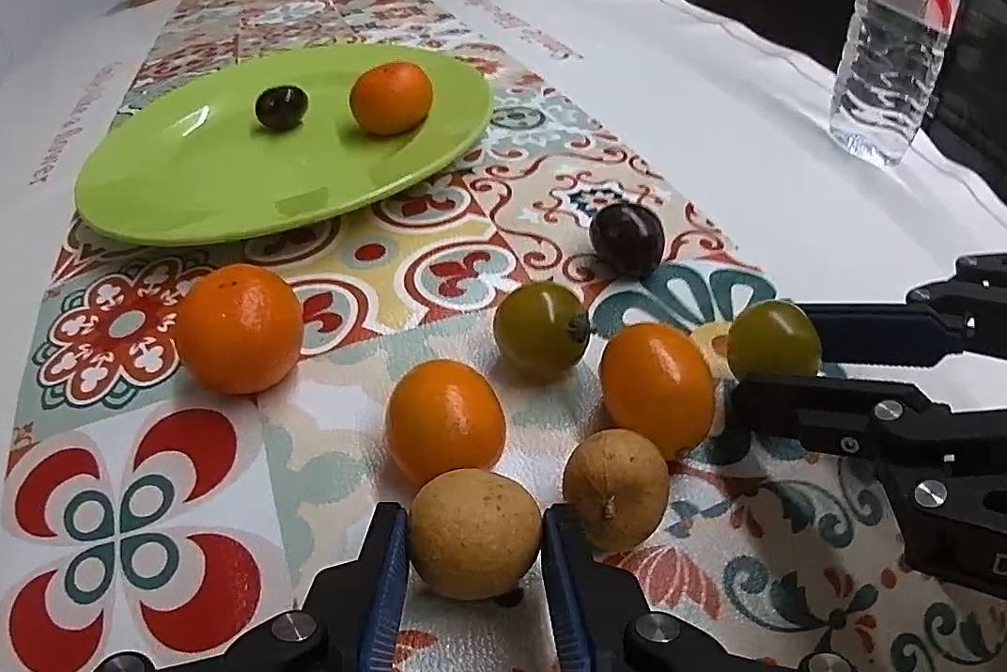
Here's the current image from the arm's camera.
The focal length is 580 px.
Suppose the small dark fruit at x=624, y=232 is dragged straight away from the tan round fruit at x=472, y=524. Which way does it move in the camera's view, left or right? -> right
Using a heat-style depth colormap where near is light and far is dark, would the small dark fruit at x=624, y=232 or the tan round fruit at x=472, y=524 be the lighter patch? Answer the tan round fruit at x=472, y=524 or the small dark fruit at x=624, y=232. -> the tan round fruit
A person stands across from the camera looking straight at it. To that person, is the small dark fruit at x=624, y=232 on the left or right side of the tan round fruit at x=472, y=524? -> left
